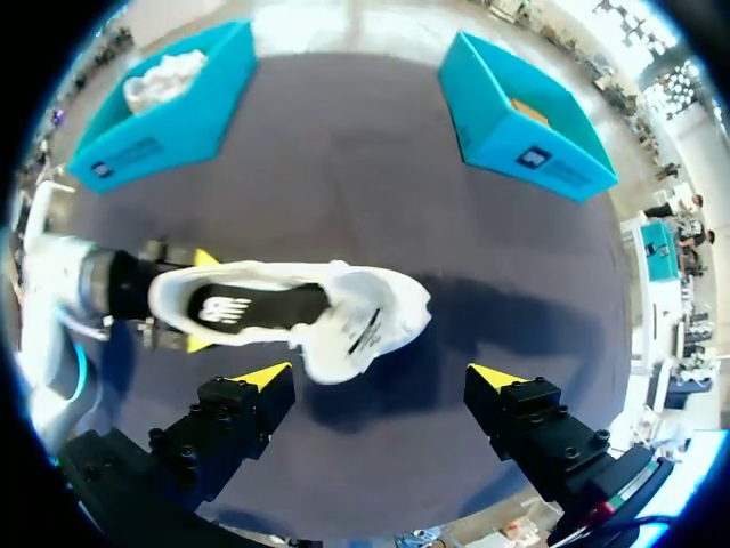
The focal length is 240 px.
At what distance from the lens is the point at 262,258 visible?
0.898 feet

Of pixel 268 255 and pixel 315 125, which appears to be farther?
pixel 315 125

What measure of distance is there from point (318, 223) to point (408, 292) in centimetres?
14.7

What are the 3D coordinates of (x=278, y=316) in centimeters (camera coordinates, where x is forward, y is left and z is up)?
(24.1, 11.0, -3.9)

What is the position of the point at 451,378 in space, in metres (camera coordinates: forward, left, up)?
(0.297, -0.095, -0.133)

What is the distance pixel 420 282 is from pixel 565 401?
0.40m

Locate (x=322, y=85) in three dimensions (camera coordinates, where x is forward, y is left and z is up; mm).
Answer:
(330, 111, 367)

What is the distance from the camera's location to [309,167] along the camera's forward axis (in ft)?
0.99

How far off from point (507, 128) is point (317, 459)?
0.53 meters

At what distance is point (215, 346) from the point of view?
0.804 feet

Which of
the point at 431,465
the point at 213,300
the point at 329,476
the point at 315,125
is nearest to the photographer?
the point at 213,300

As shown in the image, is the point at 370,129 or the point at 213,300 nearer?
the point at 213,300

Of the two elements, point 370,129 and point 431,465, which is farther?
point 370,129

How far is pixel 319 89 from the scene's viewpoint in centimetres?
32.7

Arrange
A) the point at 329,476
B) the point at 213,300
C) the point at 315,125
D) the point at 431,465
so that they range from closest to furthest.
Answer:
the point at 213,300, the point at 329,476, the point at 431,465, the point at 315,125

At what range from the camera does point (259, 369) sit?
254 mm

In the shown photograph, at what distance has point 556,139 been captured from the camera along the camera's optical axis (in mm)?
250

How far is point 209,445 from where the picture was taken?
0.04 m

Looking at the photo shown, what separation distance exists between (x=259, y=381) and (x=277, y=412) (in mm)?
17

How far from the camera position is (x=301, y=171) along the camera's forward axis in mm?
298

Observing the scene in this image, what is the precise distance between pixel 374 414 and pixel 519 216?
0.39 metres

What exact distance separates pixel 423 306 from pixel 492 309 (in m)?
0.14

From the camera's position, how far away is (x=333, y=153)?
1.022 ft
